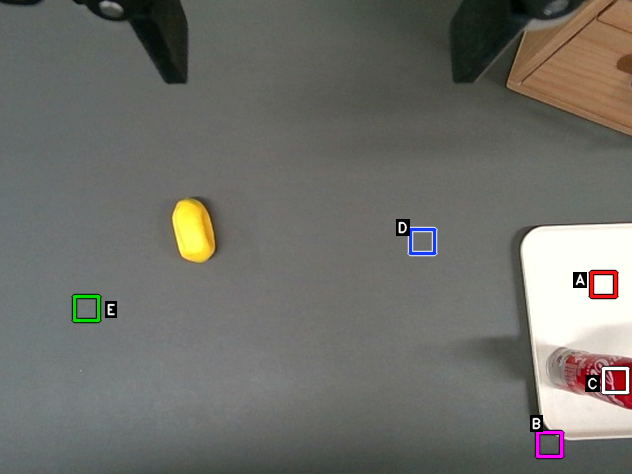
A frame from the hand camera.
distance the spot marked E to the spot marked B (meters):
0.61
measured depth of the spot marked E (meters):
0.56
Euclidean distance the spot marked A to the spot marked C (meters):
0.17
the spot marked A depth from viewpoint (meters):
0.60
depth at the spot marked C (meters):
0.47
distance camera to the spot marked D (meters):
0.60
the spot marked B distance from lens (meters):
0.57
